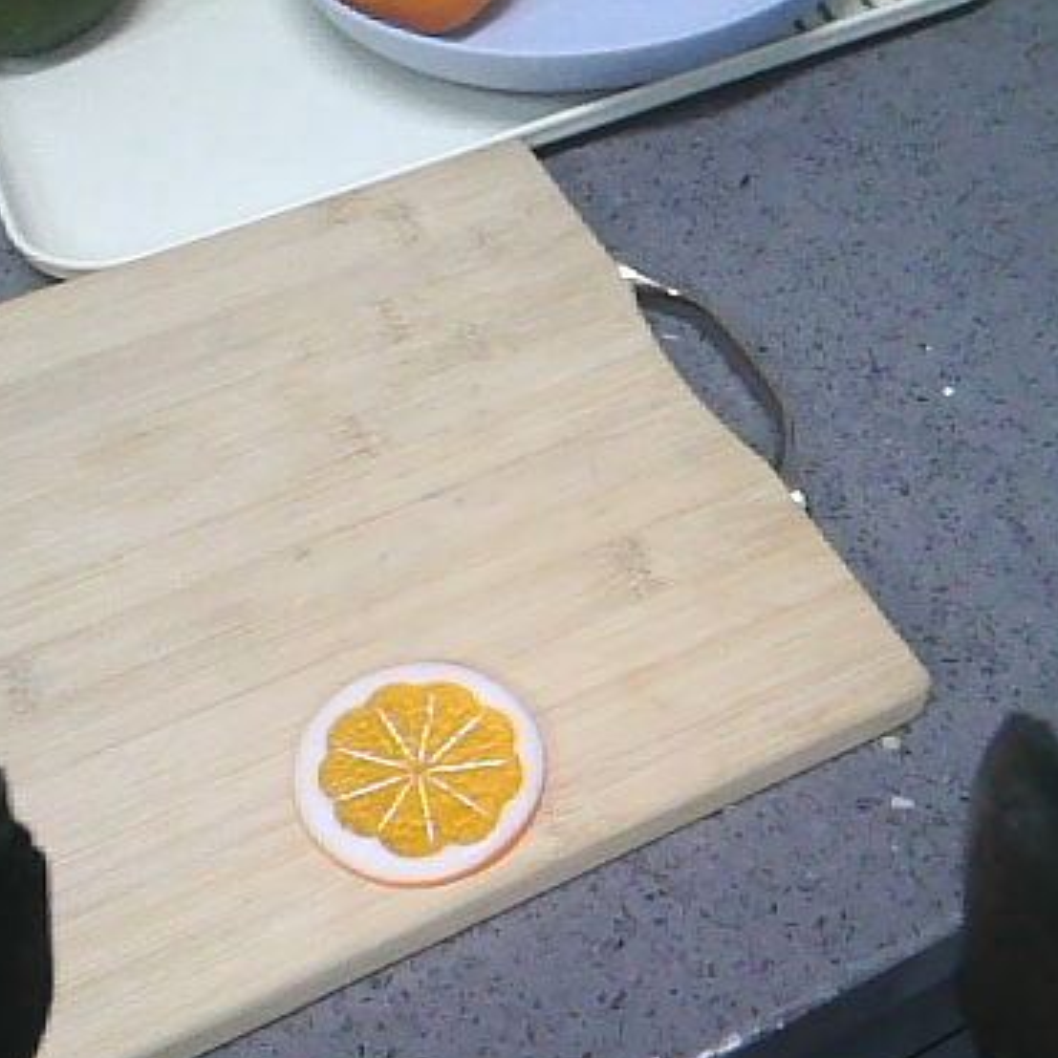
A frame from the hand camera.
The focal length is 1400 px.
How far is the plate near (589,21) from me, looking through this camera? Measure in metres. Around 0.527 m
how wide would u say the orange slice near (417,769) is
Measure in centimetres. Around 5.7 cm
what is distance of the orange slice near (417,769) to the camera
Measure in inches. Around 12.8 in
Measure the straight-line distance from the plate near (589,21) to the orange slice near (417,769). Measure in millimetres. Around 326 mm
